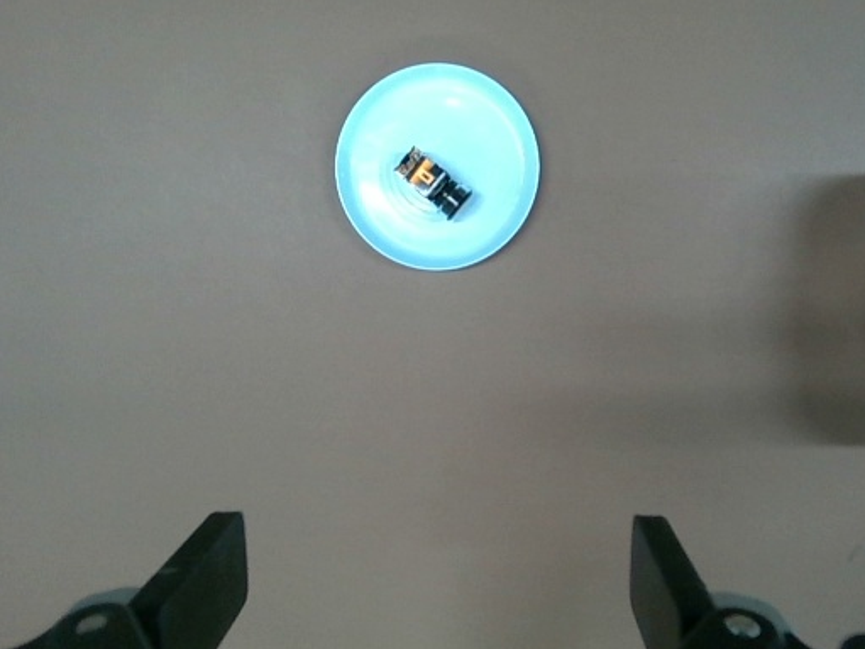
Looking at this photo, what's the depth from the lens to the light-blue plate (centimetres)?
around 60.7 centimetres

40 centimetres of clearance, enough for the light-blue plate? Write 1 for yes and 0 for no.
1

